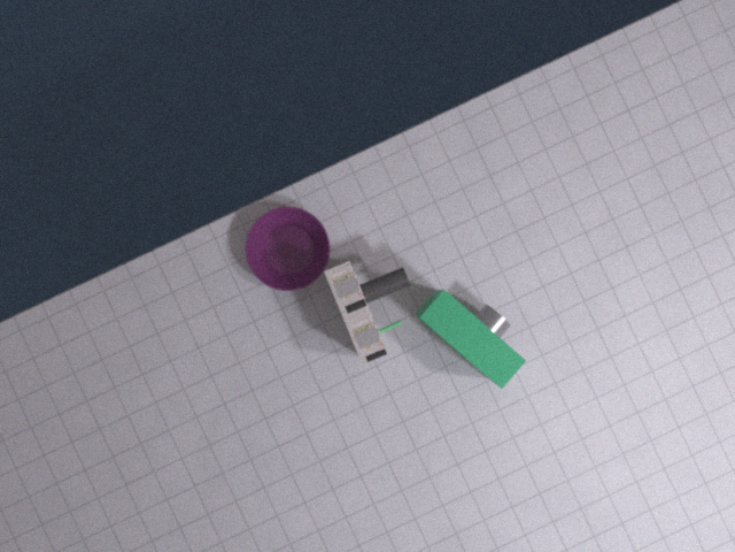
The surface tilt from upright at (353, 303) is 90°.
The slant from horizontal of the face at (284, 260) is 0°.
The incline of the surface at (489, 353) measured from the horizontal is 0°.
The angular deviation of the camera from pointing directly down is 1°.
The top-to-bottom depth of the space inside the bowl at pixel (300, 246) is 1.0 inches.
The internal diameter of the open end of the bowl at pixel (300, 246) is 3.7 inches.
